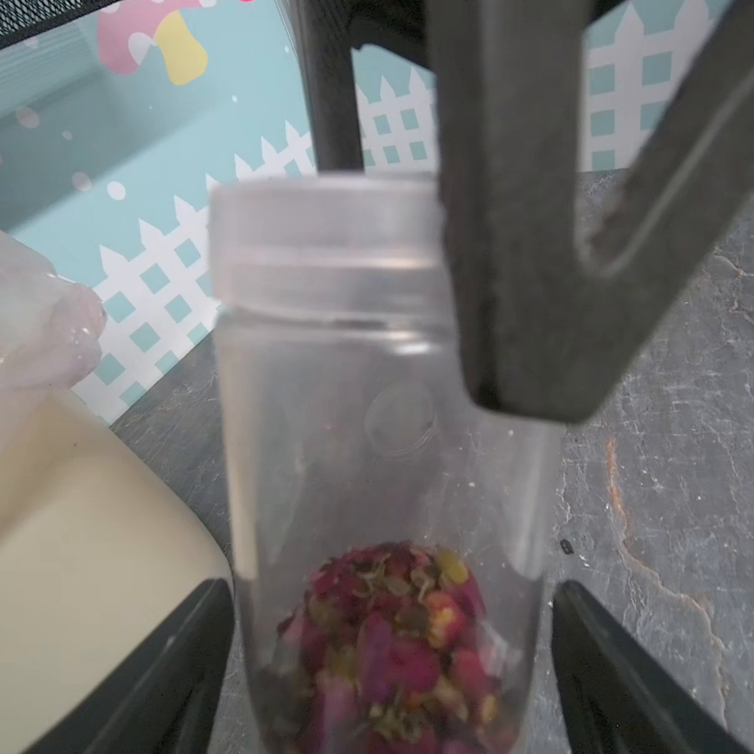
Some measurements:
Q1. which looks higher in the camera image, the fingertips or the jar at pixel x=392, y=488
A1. the jar at pixel x=392, y=488

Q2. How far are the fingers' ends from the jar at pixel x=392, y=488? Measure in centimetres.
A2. 4.6 centimetres

